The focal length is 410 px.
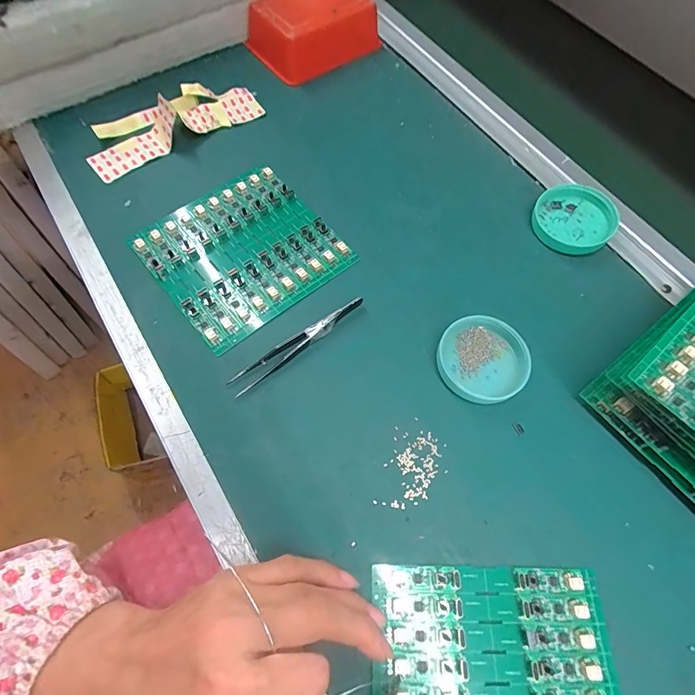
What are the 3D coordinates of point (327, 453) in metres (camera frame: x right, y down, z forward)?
(-0.014, 0.071, 0.274)

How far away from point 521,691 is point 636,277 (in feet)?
1.024

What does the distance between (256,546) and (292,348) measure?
0.131 meters

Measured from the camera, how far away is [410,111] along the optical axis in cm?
42.3

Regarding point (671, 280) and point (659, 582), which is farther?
point (671, 280)

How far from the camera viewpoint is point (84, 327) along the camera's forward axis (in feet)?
3.313

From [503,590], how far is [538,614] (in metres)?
0.022

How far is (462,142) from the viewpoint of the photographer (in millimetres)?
410

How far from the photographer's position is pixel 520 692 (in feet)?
0.724

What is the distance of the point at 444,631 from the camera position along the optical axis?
23.0 cm

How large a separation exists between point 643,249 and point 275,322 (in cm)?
31.5

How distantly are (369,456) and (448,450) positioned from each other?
54 mm

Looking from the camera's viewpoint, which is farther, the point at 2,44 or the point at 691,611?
the point at 2,44

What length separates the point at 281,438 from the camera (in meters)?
0.277

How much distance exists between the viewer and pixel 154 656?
0.637 ft

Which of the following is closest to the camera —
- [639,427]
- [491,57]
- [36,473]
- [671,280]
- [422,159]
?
[639,427]

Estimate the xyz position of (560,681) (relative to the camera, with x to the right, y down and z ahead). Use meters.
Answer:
(0.117, 0.183, 0.223)

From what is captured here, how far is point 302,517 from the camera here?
256mm

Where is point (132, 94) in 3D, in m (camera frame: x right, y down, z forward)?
(-0.225, -0.264, 0.425)

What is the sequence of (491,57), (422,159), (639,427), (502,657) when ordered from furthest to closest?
(491,57)
(422,159)
(639,427)
(502,657)

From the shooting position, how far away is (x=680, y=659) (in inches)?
9.23

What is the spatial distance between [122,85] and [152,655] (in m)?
0.511

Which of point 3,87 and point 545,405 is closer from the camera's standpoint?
point 545,405
